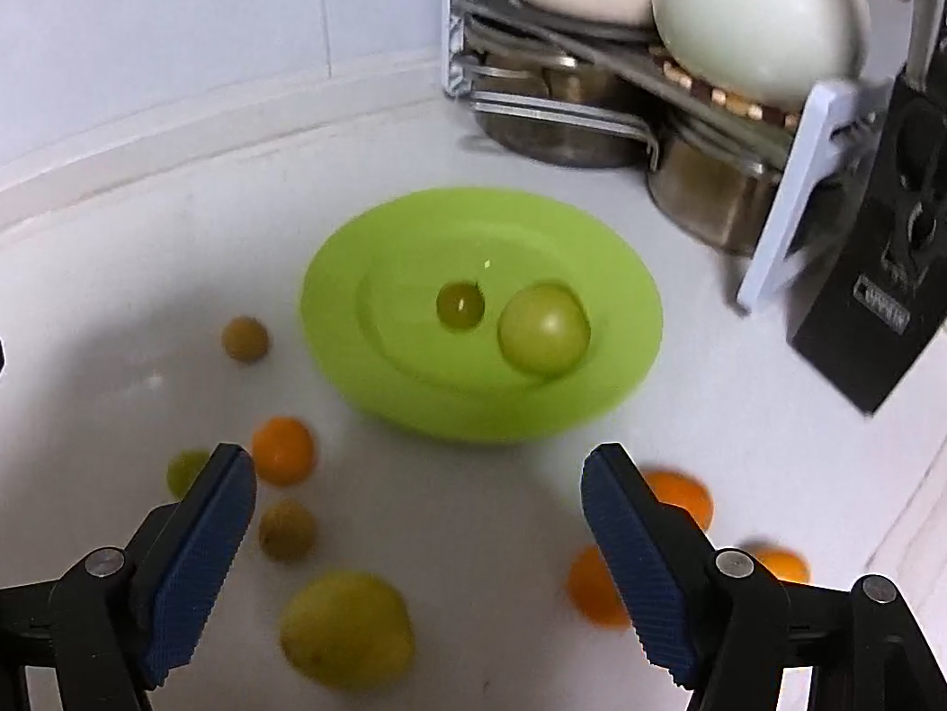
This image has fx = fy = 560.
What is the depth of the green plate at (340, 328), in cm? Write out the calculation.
Actual span ~ 21.8 cm
Edges: (298, 301), (663, 331)
Span in pixels = sqrt((663 - 298)**2 + (331 - 301)**2) = 366 px
Distance = focal length * actual span / span in pixels = 560 * 21.8 / 366 = 33.4 cm
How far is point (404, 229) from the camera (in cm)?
39.1
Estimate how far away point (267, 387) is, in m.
0.30
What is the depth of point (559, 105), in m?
0.42
